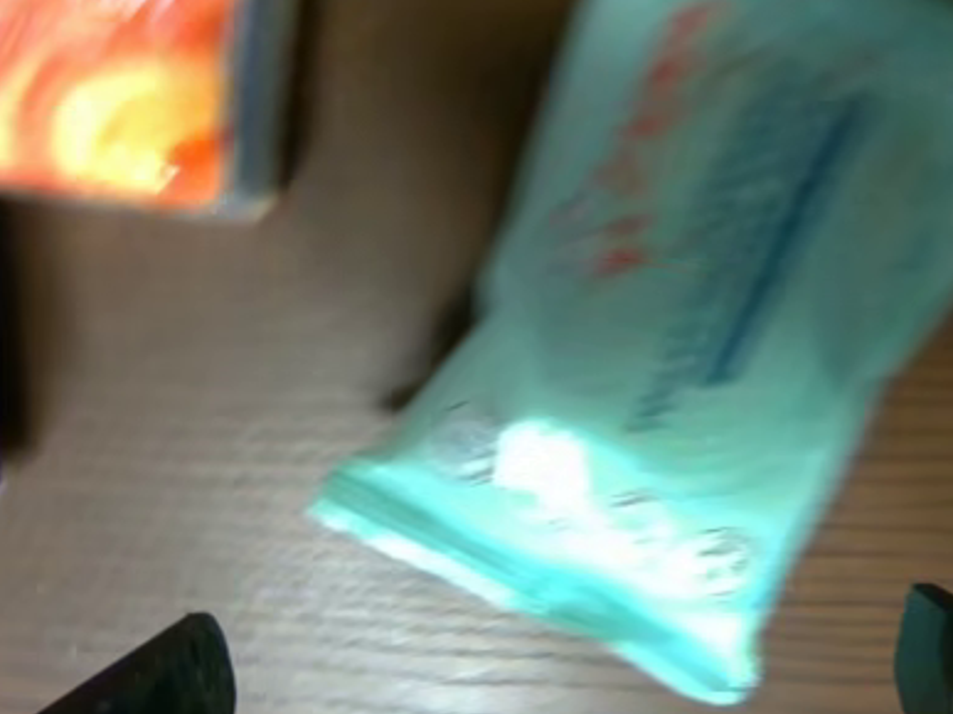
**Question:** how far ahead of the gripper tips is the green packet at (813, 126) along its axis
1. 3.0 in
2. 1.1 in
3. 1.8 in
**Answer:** 3

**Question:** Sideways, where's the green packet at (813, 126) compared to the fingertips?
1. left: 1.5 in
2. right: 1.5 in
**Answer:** 2

